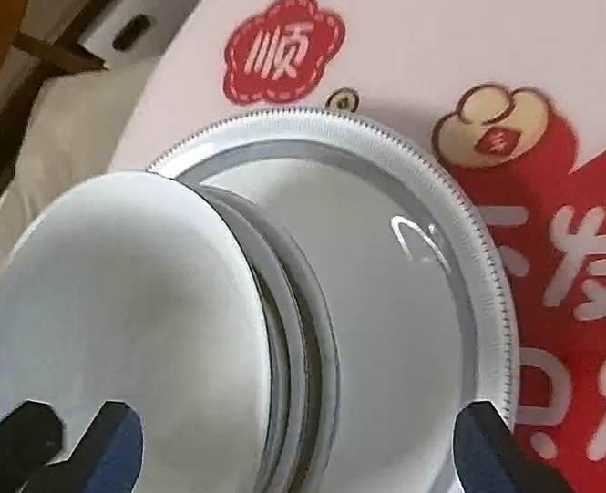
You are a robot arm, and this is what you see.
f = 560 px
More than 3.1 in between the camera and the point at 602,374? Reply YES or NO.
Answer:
YES
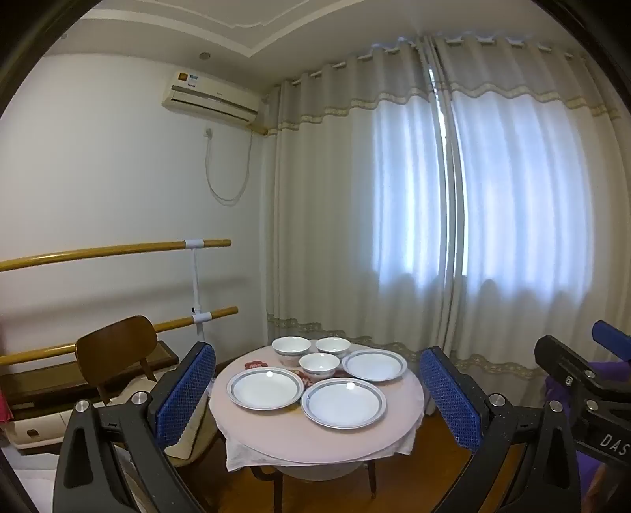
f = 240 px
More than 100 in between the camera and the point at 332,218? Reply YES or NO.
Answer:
NO
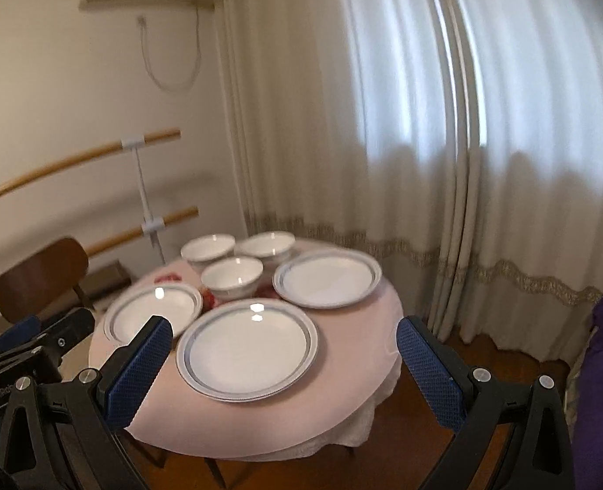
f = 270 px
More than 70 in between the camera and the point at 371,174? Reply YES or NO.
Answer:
NO
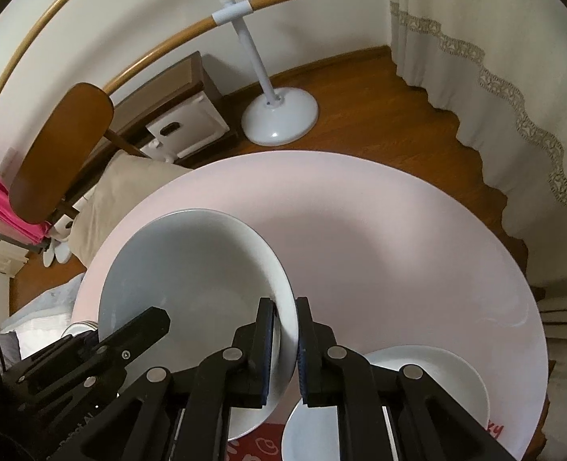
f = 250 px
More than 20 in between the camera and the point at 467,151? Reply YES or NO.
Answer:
YES
